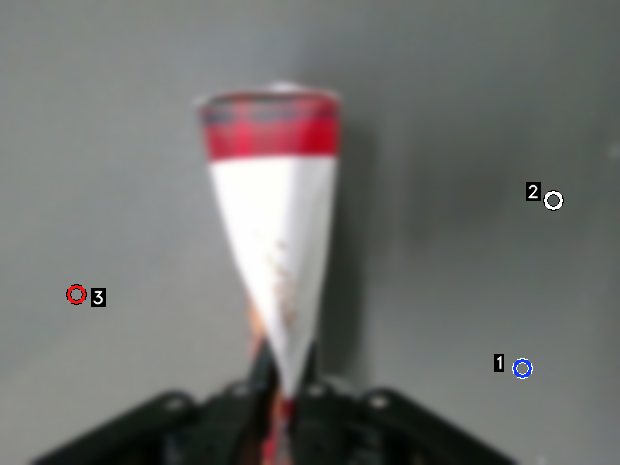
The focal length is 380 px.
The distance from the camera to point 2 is 22.5 centimetres.
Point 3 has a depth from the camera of 23.5 centimetres.
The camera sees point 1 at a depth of 25.2 centimetres.
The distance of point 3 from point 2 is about 30.0 centimetres.
